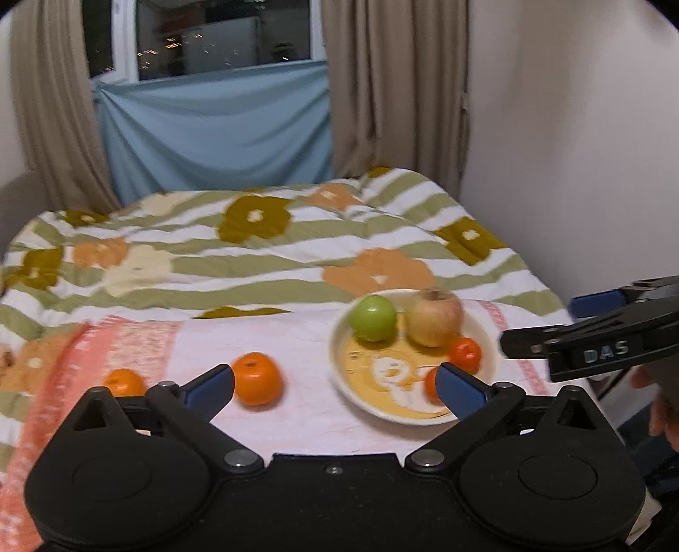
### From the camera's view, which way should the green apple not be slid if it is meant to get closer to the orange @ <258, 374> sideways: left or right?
Right

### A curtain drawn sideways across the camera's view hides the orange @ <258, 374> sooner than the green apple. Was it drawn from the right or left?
Left

